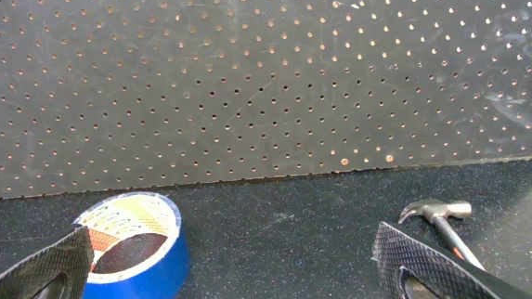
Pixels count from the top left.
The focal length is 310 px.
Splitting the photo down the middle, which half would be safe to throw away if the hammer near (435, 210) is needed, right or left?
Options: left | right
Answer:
left
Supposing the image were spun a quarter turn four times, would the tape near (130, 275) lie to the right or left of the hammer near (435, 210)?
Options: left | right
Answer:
left
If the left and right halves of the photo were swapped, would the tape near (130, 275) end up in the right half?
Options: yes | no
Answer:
yes
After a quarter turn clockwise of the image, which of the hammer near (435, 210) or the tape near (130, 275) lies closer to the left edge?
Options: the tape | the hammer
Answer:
the tape
